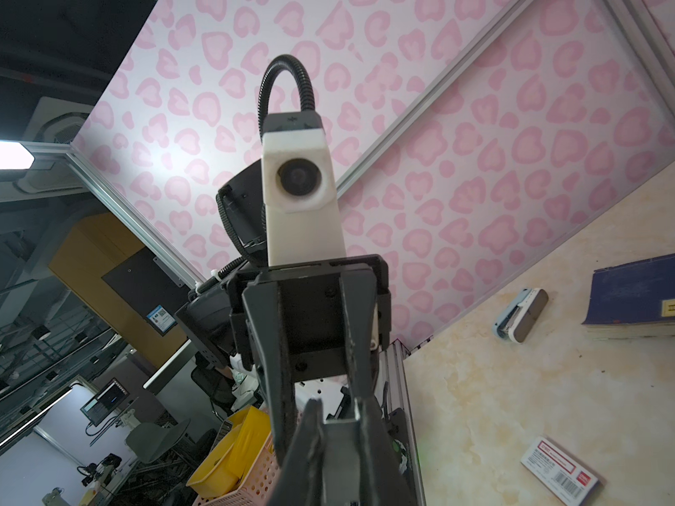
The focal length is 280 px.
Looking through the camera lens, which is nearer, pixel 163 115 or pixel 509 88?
pixel 509 88

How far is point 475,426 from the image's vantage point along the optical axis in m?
0.430

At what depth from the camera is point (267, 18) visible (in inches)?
23.98

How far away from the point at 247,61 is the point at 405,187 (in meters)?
0.446

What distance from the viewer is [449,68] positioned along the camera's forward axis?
22.09 inches

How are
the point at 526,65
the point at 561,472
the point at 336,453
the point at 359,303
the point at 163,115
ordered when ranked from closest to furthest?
the point at 336,453
the point at 359,303
the point at 561,472
the point at 526,65
the point at 163,115

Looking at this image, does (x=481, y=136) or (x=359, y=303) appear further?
(x=481, y=136)

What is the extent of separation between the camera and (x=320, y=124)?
0.480 ft

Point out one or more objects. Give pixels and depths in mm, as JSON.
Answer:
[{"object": "dark blue booklet", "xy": [672, 289], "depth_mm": 350}]

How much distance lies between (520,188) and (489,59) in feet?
0.864

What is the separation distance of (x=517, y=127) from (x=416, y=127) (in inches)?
8.30

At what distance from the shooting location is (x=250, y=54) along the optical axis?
63.2 centimetres

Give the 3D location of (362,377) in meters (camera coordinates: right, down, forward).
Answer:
(0.010, 0.048, 0.116)

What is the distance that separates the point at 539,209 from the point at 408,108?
1.219 ft

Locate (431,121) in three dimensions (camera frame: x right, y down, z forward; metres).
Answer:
(0.208, -0.272, 0.625)

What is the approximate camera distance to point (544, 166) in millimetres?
621

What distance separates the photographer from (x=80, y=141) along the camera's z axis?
731 millimetres

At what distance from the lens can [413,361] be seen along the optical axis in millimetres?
655
